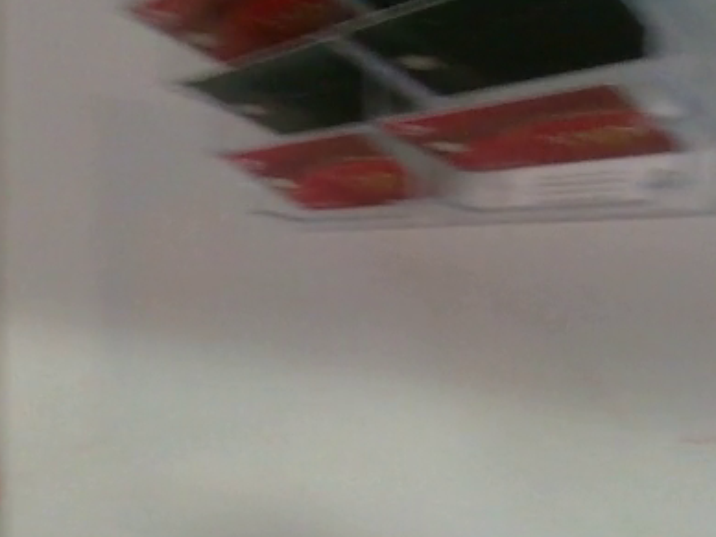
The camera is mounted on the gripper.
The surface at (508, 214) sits 27.6 cm from the camera.
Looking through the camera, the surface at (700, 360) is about 22.3 cm away.
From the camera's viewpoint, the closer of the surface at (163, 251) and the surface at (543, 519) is the surface at (543, 519).
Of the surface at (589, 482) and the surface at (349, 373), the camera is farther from the surface at (349, 373).
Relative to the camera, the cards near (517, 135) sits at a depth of 23.8 cm.
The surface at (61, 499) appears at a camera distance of 55.8 cm.
